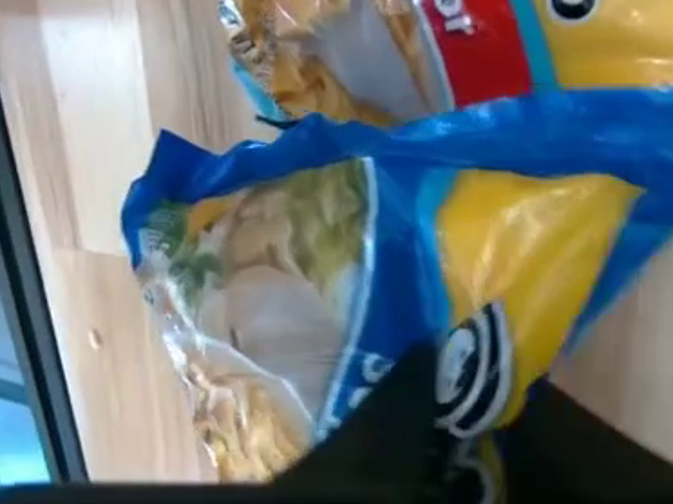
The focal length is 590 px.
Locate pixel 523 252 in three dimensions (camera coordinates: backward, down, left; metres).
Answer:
(-0.077, 0.000, -0.026)

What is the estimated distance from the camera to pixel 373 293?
0.086m

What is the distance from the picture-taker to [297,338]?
95 millimetres

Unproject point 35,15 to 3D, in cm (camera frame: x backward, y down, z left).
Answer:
(-16.3, -6.2, 7.8)

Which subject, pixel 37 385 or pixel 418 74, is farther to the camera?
pixel 37 385

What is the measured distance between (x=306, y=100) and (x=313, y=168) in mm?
17

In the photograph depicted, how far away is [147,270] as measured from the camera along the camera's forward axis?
0.117 metres

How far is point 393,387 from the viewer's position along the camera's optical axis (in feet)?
0.266

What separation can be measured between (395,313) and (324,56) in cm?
4.6

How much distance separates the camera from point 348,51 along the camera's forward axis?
9.8 cm

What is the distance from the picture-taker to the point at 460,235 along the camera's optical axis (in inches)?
3.17

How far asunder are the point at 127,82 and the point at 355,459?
0.420 ft

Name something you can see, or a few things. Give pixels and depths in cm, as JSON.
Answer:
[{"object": "blue-and-yellow packet", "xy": [409, 300], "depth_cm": 8.6}]

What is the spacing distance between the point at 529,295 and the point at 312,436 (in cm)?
4.2

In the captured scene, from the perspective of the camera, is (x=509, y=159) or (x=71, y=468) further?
(x=71, y=468)

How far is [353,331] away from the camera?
8.9 cm

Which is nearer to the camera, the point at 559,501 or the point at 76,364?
the point at 559,501

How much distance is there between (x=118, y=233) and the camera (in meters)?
0.178
